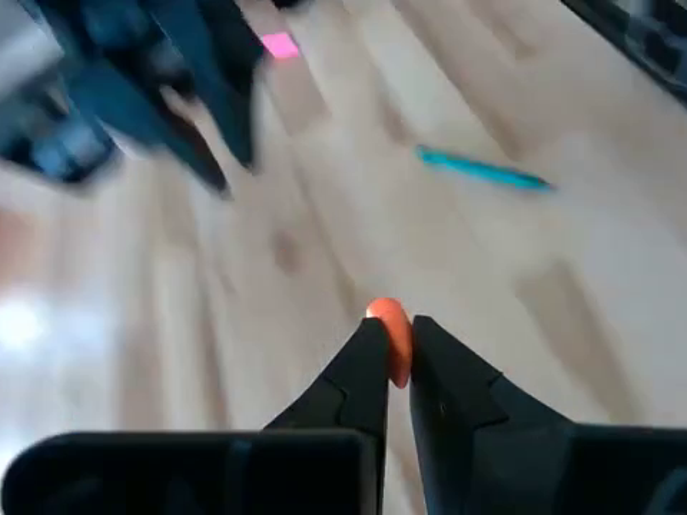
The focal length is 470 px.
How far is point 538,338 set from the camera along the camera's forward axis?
0.767ft

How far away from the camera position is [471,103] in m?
0.318

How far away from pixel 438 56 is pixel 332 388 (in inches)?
13.31

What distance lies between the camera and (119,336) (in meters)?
0.354

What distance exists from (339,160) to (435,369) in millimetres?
282

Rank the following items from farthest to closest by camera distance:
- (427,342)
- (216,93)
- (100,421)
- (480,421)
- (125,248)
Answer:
(125,248) > (100,421) > (216,93) > (427,342) > (480,421)

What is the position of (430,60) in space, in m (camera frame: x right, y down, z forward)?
(0.066, -0.150, 0.353)

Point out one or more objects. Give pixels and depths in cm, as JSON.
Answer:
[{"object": "short orange-red crayon", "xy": [388, 322], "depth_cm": 10.0}]

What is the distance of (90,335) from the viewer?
368mm

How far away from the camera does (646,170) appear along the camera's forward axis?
0.248 m

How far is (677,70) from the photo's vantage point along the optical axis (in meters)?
0.249

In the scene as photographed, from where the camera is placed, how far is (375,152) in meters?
0.333

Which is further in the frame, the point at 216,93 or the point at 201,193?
the point at 201,193

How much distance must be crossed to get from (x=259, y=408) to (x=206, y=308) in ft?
0.290

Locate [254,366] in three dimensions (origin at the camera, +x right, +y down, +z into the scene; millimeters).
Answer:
(-57, 69, 295)

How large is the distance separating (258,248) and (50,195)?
292 millimetres

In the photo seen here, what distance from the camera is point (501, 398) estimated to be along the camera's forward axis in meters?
0.066

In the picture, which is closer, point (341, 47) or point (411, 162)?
point (411, 162)
